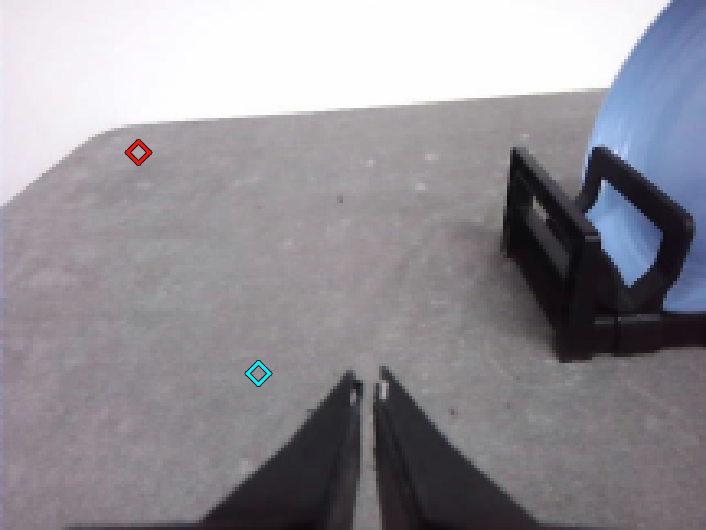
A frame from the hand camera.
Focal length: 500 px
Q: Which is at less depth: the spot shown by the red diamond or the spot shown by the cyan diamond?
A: The spot shown by the cyan diamond
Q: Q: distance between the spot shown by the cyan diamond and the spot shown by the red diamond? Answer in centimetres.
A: Approximately 43.5 cm
